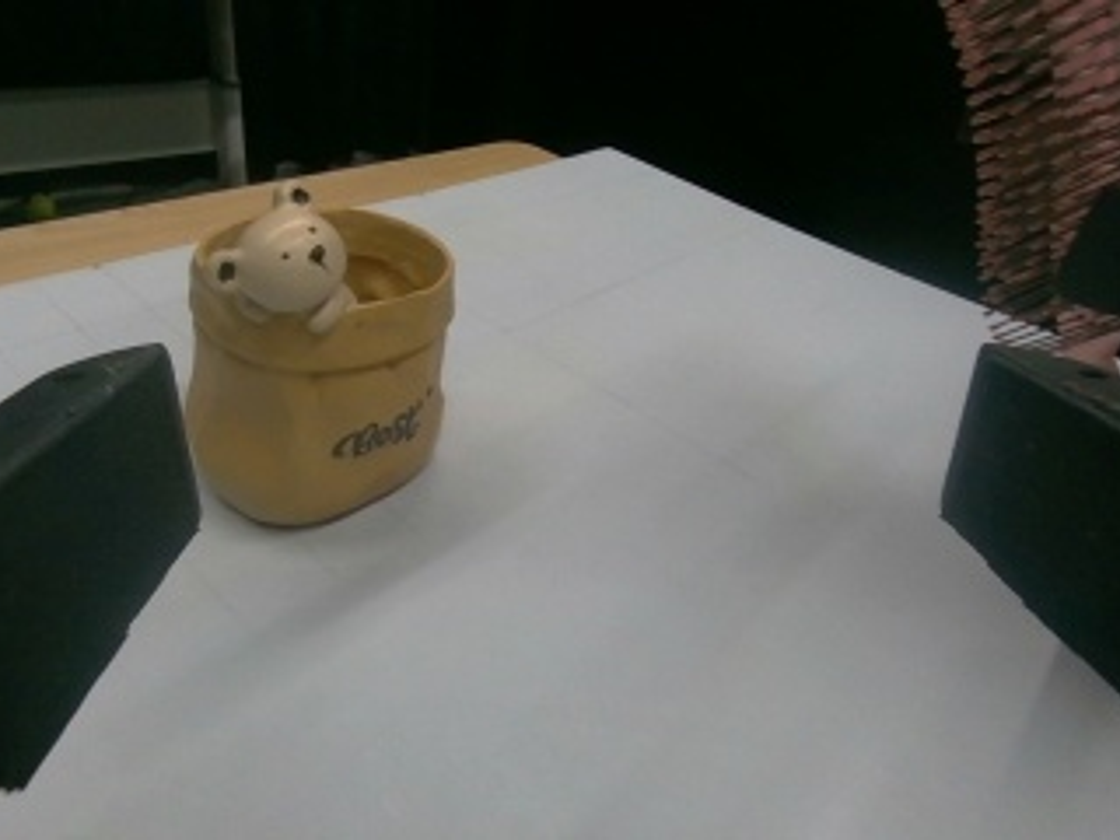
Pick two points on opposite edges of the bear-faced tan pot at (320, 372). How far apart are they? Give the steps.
True size ~ 7.4 cm
Edges: (195, 352), (443, 359)
Size in the image = sqrt((443 - 195)**2 + (359 - 352)**2) = 248 px
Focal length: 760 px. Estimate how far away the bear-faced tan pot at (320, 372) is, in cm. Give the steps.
Depth = focal length * true size / size in the image = 760 * 7.4 / 248 = 22.7 cm
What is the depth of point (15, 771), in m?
0.058
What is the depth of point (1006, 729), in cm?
22.6
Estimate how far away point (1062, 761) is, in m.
0.220
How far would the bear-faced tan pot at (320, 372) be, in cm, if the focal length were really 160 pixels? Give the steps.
Depth = focal length * true size / size in the image = 160 * 7.4 / 248 = 4.8 cm
